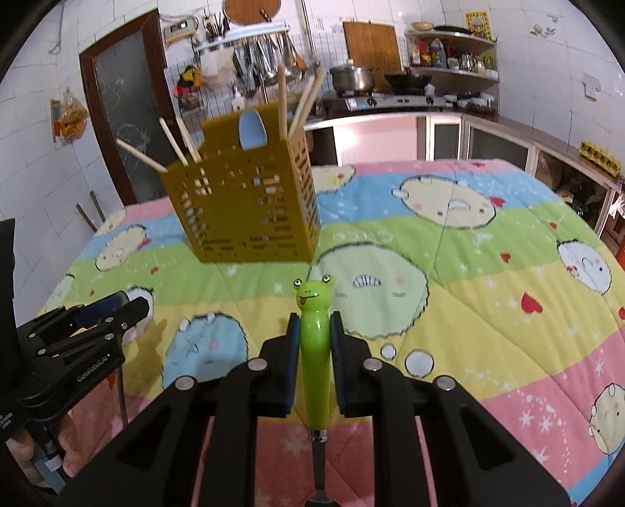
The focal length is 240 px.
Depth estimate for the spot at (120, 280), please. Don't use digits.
twenty-nine centimetres
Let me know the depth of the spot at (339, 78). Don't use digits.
one hundred six centimetres
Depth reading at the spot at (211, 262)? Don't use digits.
twenty-eight centimetres
